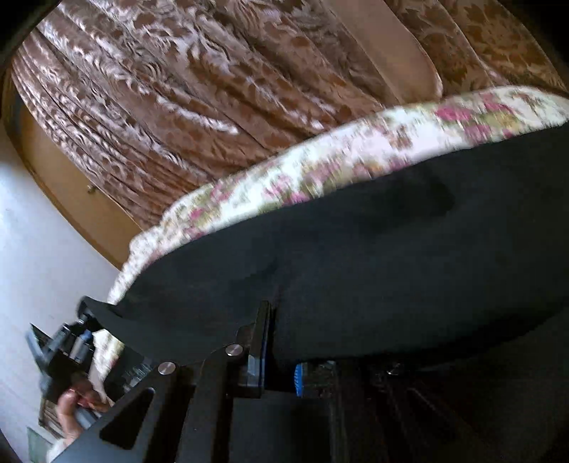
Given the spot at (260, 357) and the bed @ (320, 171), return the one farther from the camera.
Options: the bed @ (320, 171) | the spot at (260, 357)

the bed @ (320, 171)

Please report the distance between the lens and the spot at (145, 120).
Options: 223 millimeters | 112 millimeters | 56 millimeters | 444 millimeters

444 millimeters

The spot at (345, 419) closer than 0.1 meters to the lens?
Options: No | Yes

Yes

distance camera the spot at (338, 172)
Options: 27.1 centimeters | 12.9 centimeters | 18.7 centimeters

27.1 centimeters

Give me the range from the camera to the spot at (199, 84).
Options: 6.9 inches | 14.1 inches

14.1 inches

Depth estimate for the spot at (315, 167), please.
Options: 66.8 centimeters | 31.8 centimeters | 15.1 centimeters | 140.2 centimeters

31.8 centimeters

